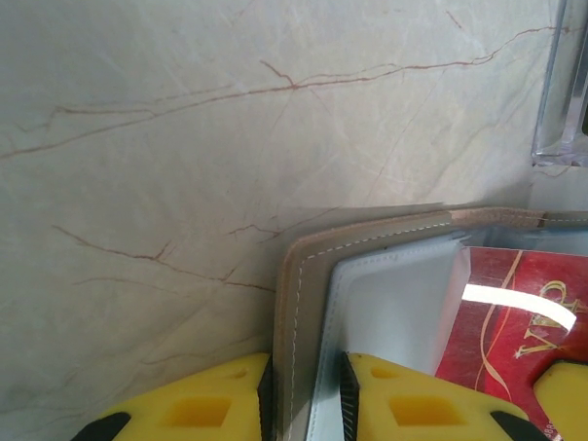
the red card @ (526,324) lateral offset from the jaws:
6.7 cm right
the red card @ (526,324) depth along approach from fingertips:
2.4 cm
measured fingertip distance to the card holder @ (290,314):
2.1 cm
